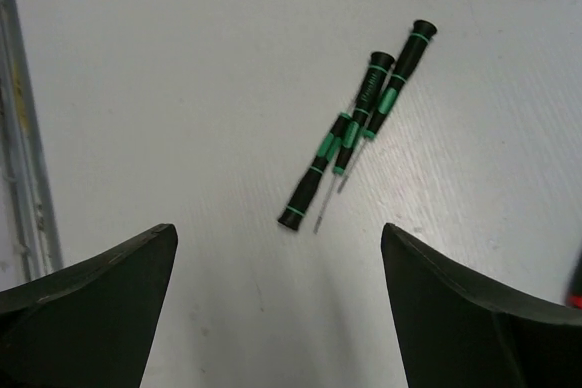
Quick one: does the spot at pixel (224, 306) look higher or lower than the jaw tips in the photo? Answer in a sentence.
The spot at pixel (224, 306) is lower in the photo.
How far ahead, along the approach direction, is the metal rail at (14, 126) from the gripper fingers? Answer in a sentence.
Measured along the approach axis, the fingertips are short of the metal rail at (14, 126) by 0.185 m.
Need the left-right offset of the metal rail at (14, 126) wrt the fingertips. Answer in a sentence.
I need to move sideways to line up with the metal rail at (14, 126), and the move is 0.250 m left.
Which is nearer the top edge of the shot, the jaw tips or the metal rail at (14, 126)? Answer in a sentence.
The metal rail at (14, 126) is closer to the top edge than the jaw tips.
